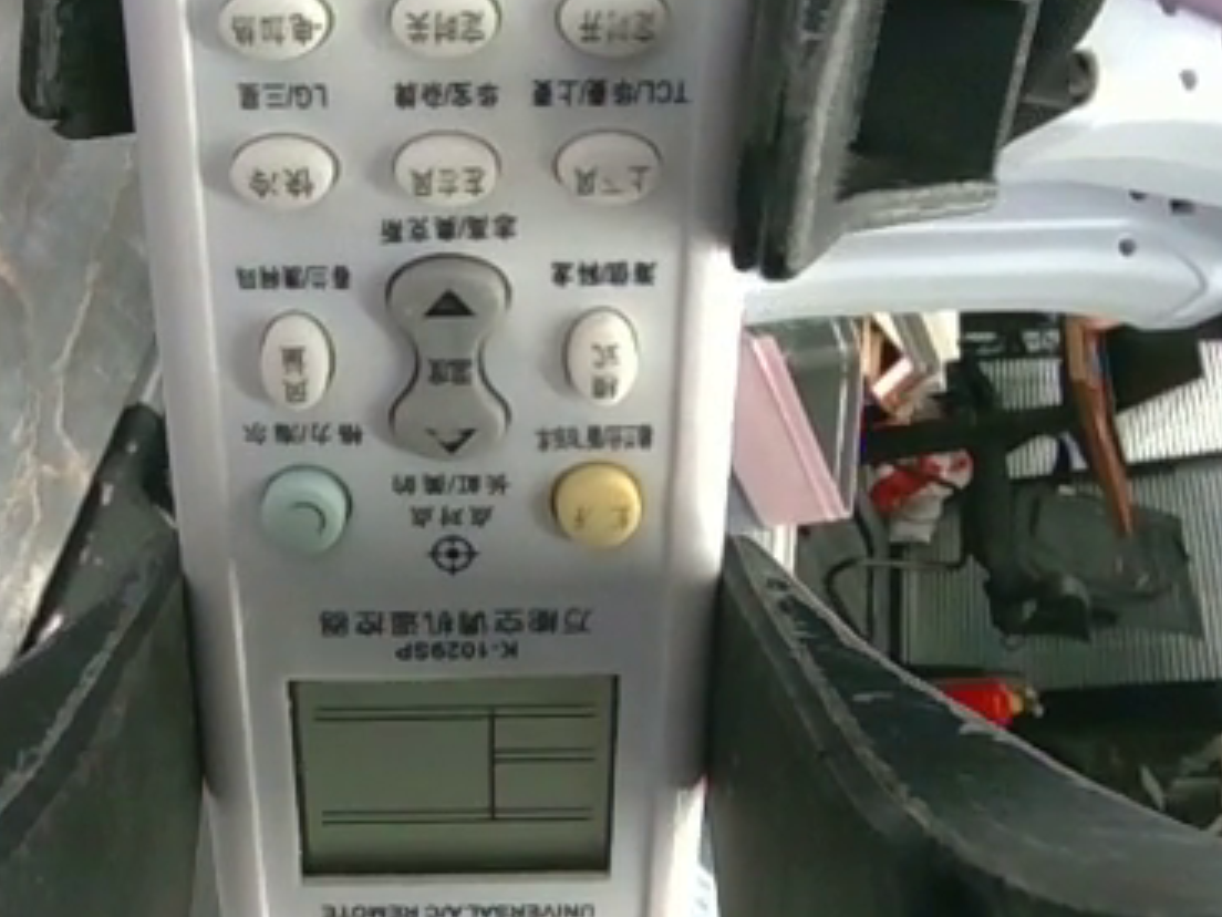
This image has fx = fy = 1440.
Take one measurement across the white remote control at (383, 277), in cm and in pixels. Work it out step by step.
Real size ≈ 4.5 cm
Edge pixels: (154, 277), (735, 277)
Apparent size = 735 - 154 = 581 px
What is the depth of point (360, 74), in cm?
10.5
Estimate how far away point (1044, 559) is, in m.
3.711
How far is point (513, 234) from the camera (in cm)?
11.0
